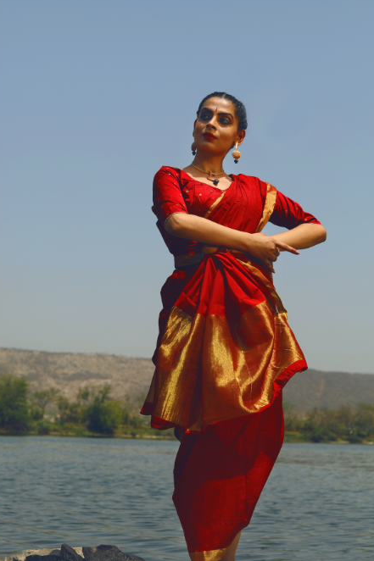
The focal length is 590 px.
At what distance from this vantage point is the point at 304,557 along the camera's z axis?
6.21 metres

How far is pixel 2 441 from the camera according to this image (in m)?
51.1

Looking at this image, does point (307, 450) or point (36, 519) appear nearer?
point (36, 519)

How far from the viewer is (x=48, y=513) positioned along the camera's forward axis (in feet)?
32.2

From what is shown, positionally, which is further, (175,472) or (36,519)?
(36,519)

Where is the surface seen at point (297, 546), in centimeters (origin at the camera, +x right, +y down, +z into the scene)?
(130, 314, 695)

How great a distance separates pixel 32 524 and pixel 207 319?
21.0ft

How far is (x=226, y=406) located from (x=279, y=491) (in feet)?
47.1

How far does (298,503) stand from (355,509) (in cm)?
138

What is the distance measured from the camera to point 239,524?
3.21m

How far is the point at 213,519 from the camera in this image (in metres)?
3.19

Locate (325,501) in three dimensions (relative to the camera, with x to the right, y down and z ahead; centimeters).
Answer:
(320, 510, 1360)

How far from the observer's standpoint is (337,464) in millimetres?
35166

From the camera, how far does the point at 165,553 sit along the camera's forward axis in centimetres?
623

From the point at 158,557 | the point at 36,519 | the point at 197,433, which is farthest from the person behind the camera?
the point at 36,519

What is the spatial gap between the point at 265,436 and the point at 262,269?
3.28 feet

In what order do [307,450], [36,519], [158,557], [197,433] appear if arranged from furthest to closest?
[307,450], [36,519], [158,557], [197,433]

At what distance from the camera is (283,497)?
46.6 ft

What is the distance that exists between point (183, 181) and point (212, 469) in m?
1.72

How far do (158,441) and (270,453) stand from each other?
7464 cm

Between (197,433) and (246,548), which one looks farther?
(246,548)

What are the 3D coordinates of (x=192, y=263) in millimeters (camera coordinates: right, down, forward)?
(36, -101, 3608)

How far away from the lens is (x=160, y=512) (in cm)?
1034
